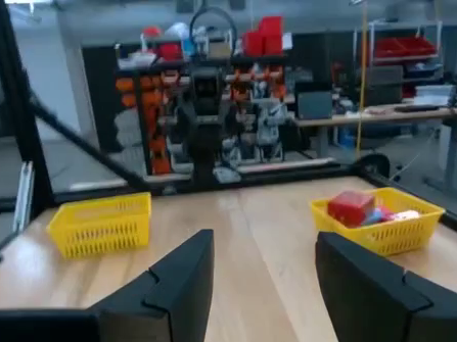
Input: Depth to the red plug block, please. I need it in metres.
Output: about 0.438 m
Input: Is the width of the red plug block above 0.11 m?
Output: no
